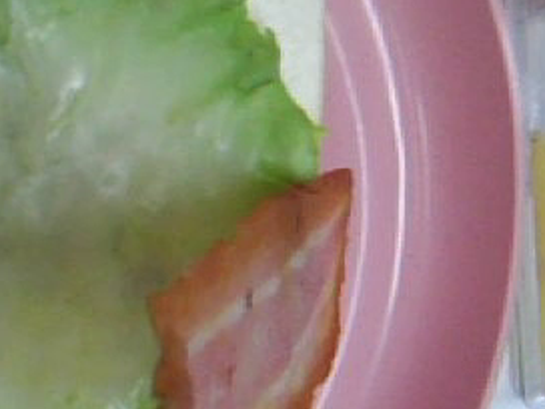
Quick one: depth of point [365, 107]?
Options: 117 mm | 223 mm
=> 223 mm
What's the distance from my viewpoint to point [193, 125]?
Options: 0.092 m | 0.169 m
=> 0.169 m
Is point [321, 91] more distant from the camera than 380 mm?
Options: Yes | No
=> No
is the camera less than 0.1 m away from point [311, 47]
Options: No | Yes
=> No
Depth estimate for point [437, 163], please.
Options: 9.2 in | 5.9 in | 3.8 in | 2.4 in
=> 9.2 in
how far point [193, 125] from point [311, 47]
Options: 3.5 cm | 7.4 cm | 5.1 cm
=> 3.5 cm
